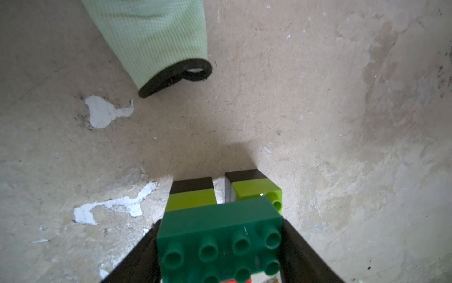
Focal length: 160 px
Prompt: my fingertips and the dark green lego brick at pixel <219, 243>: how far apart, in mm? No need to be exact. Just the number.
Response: 18

